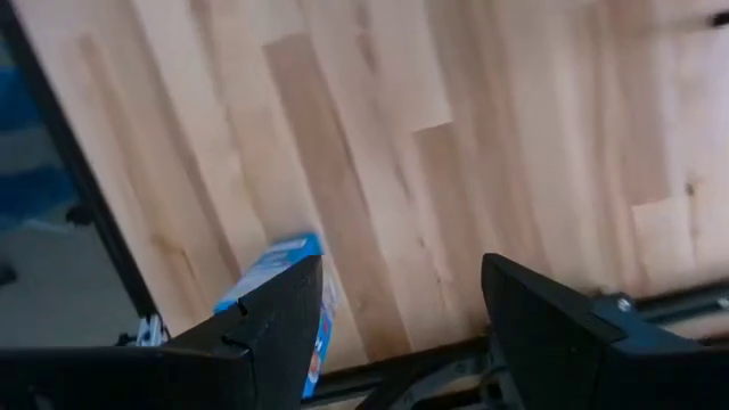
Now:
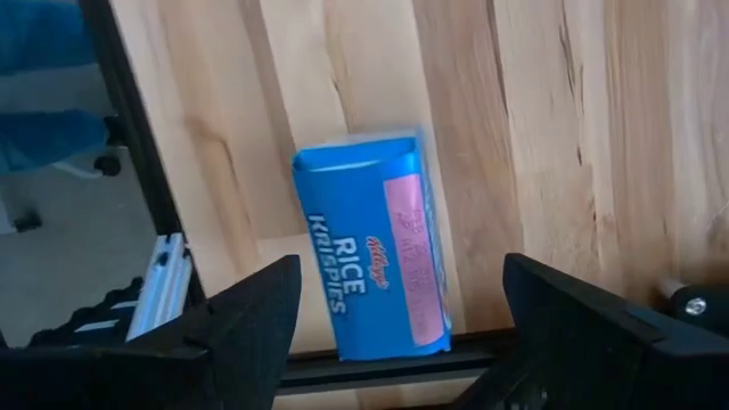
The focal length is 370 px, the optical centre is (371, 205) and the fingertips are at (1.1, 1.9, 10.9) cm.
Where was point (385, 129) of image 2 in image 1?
[292, 236]
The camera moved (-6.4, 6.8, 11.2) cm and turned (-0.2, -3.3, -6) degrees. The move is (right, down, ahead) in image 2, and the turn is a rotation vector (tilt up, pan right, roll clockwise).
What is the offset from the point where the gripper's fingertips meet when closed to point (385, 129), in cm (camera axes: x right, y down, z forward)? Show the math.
In image 1: (292, 236)
Lens distortion: small
Corrected for the turn = (292, 236) rotated by (0.2, 3.3, 6) degrees = (311, 227)
Shift in y = 227 − 129 = 98 px
Pixels from centre = 227 − 205 = 22 px
Depth = (focal length × move down − pixels from centre × move ahead) ÷ shift = (370 × 6.8 − 22 × 11.2) ÷ 98 = (2516 − 246.4) ÷ 98 = 2269.6 ÷ 98 = 23.2 cm
Right of the camera = (x − centre x) × depth ÷ focal length = (385 − 371) × 23.2 ÷ 370 = 0.9 cm
Down from the camera = (y − centre y) × depth ÷ focal length = (129 − 205) × 23.2 ÷ 370 = -4.8 cm
From the fingertips = (right, down, depth) − fingertips = (0.9, -4.8, 23.2) − (1.1, 1.9, 10.9) = (-0.2, -6.7, 12.3) cm
Would closing now pinch that exact spot? no
